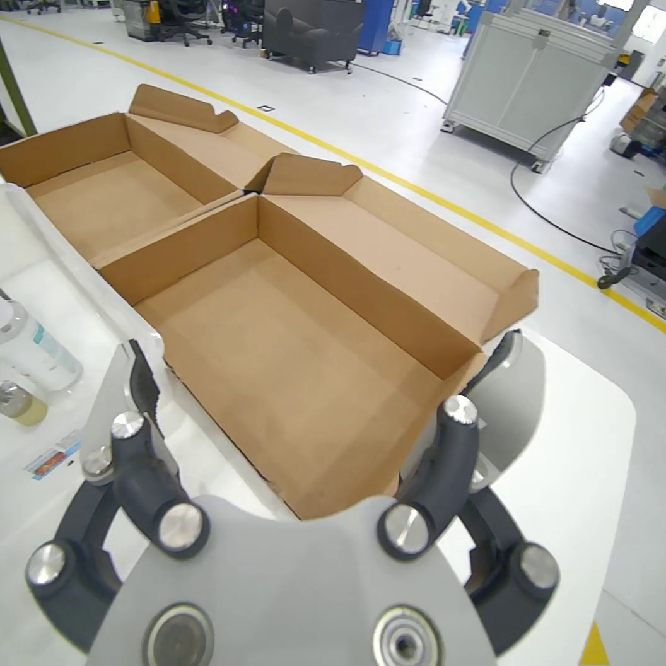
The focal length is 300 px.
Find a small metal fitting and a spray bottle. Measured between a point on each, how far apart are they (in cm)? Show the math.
Small metal fitting: at (16, 402), depth ≈ 24.1 cm
Spray bottle: at (28, 347), depth ≈ 23.5 cm
Offset across the image ≈ 5.1 cm
Depth offset = 24.1 - 23.5 = 0.6 cm
Straight-line distance = √(offset across the image² + depth offset²) = √(5.1² + 0.6²) = 5.1 cm
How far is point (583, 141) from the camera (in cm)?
288.9
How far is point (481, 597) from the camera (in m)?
0.061
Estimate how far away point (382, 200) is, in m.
0.523
